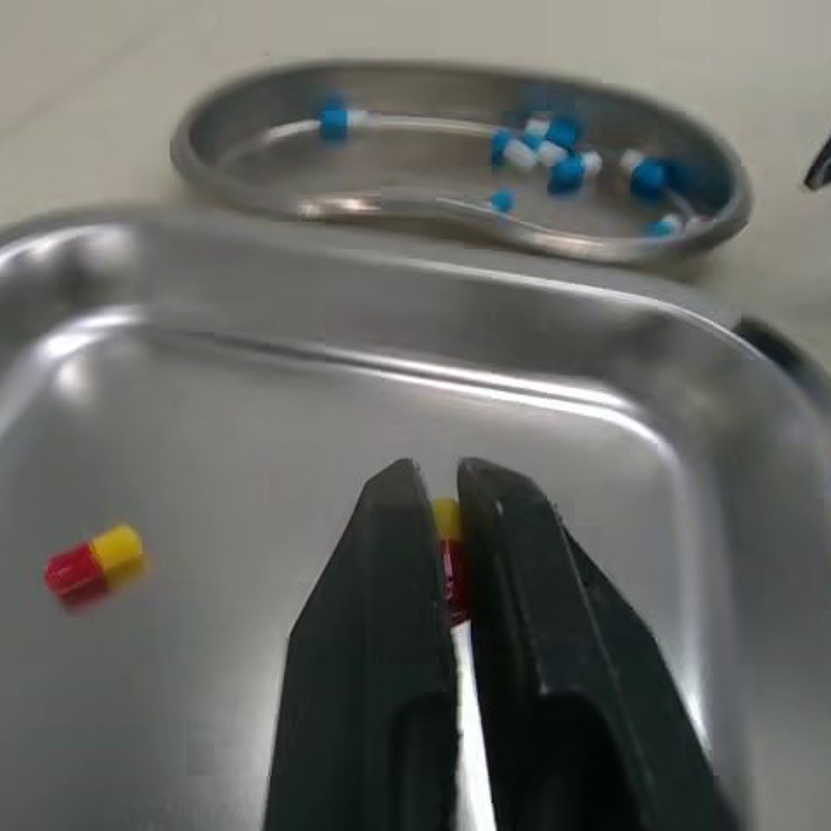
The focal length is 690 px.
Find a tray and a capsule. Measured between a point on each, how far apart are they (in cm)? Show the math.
Tray: at (333, 139), depth ≈ 26.3 cm
Capsule: at (101, 563), depth ≈ 13.3 cm
Gap in the image plane ≈ 14.0 cm
Depth gap = 26.3 − 13.3 = 13.0 cm
Distance = √(gap in the image plane² + depth gap²) = √(14.0² + 13.0²) = 19.1 cm
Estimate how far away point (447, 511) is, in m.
0.092
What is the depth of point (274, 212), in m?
0.190
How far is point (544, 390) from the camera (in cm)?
17.5
